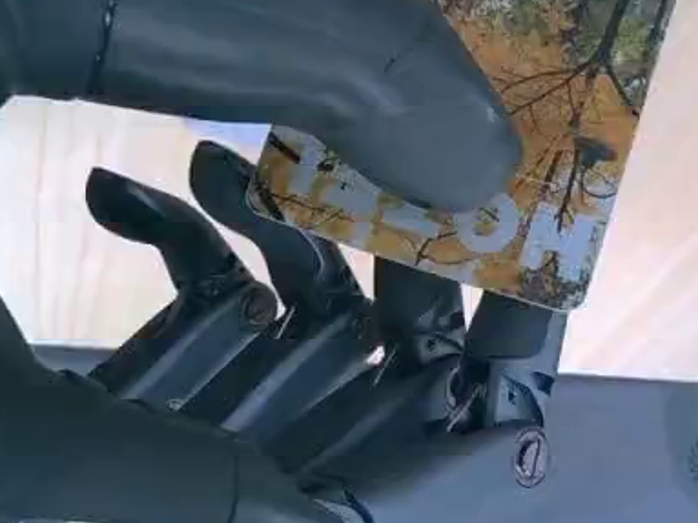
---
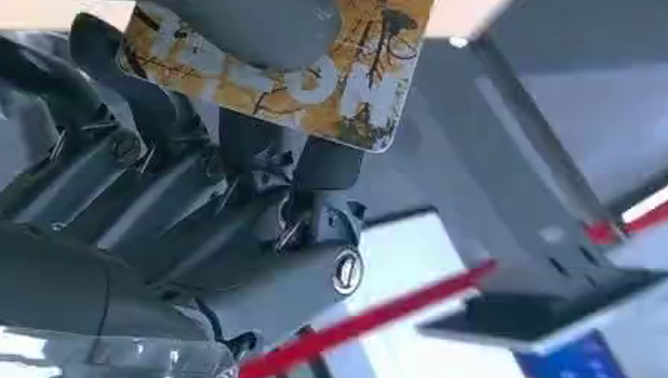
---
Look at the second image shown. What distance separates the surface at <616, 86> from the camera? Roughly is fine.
3645 millimetres.
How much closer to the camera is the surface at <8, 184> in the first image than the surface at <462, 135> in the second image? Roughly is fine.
1119 millimetres.
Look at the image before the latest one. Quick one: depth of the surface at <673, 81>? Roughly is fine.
308 millimetres.
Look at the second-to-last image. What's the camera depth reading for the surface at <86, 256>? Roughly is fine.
339 millimetres.
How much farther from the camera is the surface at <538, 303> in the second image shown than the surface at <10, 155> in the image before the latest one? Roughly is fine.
973 millimetres.
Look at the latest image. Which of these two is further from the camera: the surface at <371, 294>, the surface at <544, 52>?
The surface at <371, 294>.
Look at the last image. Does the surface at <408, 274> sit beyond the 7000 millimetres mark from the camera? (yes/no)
No.
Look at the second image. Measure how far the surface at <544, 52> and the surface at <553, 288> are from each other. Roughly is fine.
1818 millimetres.
